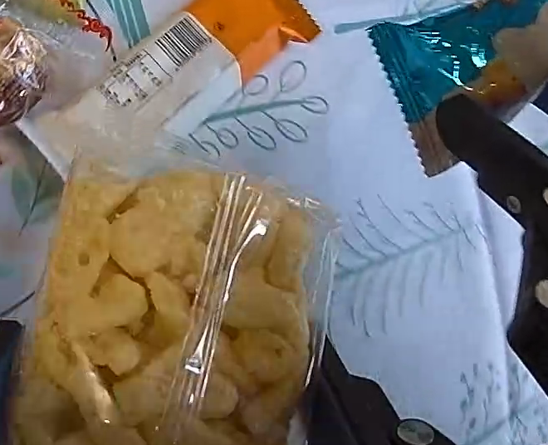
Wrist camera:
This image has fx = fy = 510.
Which of point (533,420) and point (64,270) is at the front, depth-wise?
Point (64,270).
Which is closer: point (11,200), point (99,420)?
Point (99,420).
Estimate the distance from the camera to point (418,379). (in centimeters)
23.6 cm.
how far point (533,420) from point (64,270)
(in centimeters)
28.2 cm.
Depth to point (359,281), please. (in centimeters)
22.8 cm.
